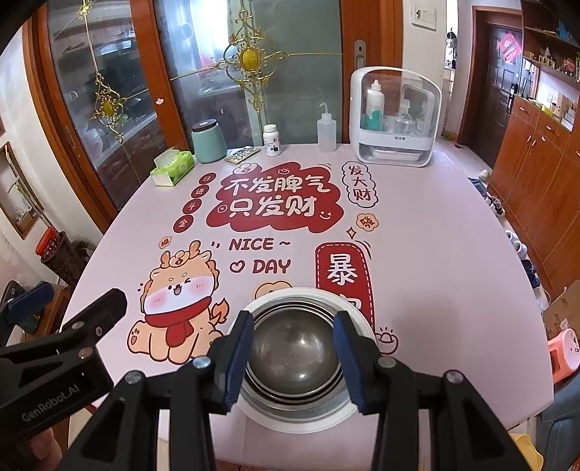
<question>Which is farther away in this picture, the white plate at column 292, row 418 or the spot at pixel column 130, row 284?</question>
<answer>spot at pixel column 130, row 284</answer>
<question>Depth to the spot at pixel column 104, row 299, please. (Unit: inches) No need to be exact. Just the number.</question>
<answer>4</answer>
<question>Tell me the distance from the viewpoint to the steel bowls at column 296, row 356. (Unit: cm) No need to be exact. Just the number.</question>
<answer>25</answer>
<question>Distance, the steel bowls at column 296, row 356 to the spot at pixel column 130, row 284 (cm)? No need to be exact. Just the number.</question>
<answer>41</answer>
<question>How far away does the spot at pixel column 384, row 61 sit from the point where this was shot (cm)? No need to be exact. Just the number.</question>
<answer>55</answer>
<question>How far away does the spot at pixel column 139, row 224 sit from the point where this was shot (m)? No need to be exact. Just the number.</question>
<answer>0.58</answer>
